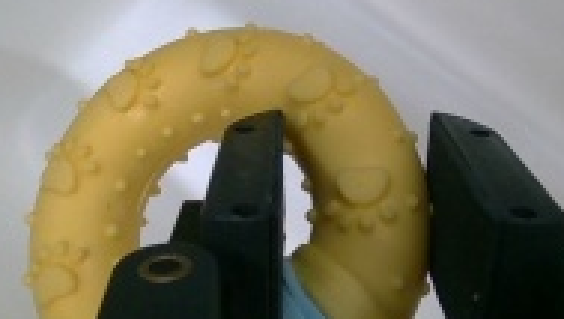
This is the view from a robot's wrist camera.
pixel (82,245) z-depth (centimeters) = 10
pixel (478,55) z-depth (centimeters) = 26
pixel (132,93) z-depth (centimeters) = 11
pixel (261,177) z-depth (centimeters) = 8
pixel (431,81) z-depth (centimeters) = 27
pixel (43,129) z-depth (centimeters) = 28
